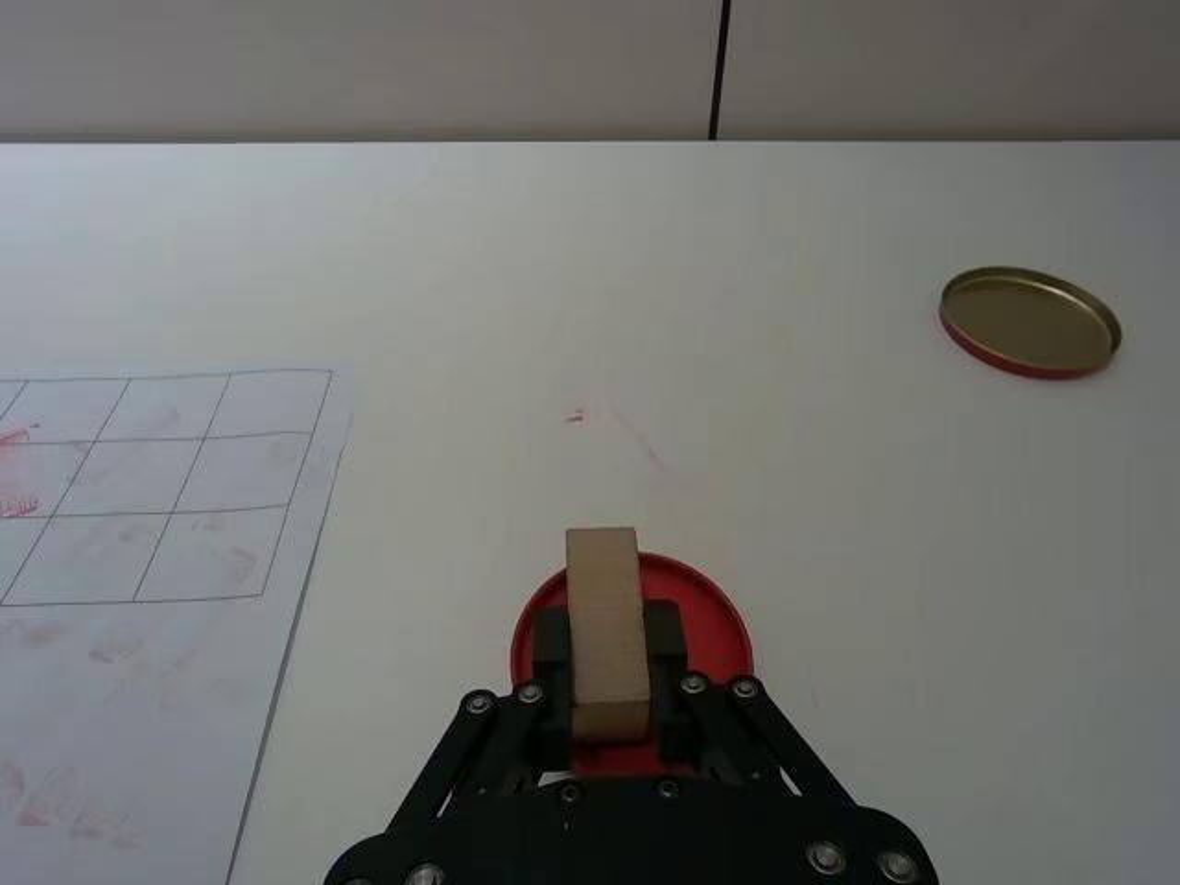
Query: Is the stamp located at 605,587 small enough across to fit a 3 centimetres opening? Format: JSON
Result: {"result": true}
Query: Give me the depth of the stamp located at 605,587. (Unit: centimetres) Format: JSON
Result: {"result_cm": 17.1}
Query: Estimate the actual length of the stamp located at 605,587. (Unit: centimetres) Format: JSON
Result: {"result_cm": 4.9}
